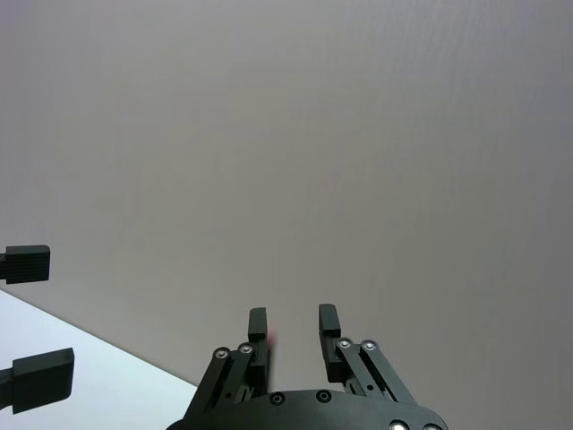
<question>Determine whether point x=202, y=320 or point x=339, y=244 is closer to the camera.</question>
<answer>point x=339, y=244</answer>
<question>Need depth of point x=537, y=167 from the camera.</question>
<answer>~27 centimeters</answer>
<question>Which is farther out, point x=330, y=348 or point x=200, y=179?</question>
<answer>point x=200, y=179</answer>
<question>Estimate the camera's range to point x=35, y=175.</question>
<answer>~48 centimeters</answer>
